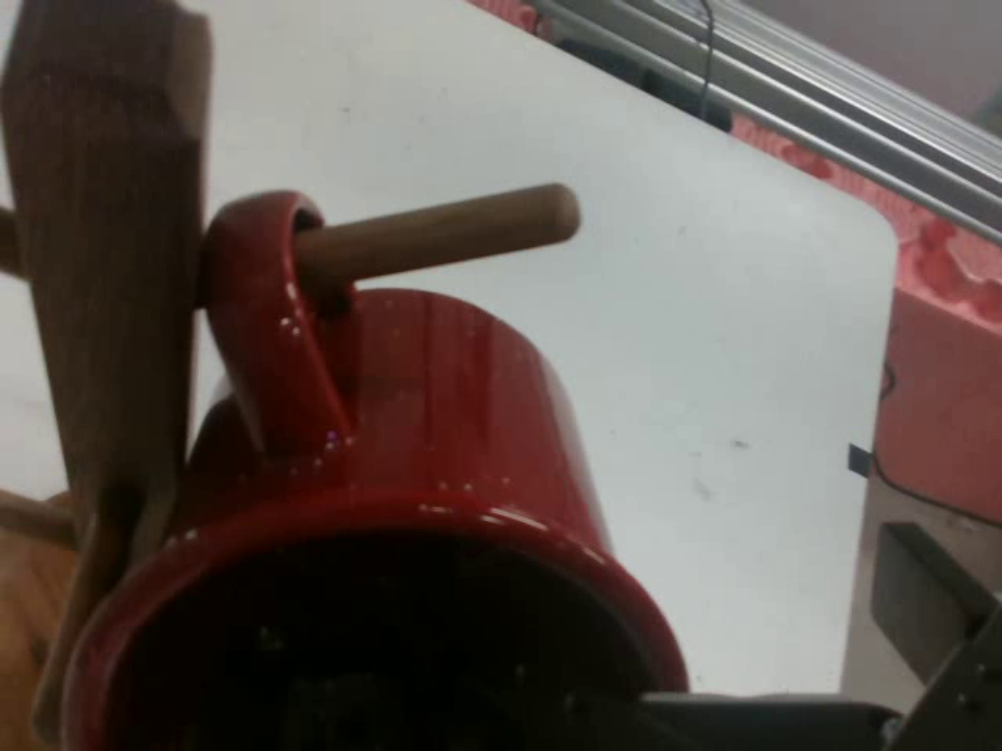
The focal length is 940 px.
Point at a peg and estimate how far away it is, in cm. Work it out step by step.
Pixel: (446, 232)
Edges: (298, 266), (578, 204)
Apparent size = sqrt((578 - 298)^2 + (266 - 204)^2) = 287 px
Real size: about 4.4 cm
Distance from the camera = focal length * real size / apparent size = 940 * 4.4 / 287 = 14.4 cm
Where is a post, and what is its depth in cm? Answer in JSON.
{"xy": [102, 235], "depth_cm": 12.6}
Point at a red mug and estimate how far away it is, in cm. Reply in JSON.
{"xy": [421, 468], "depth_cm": 14.1}
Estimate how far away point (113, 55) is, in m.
0.11
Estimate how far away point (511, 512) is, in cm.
13.7
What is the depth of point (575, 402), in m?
0.50
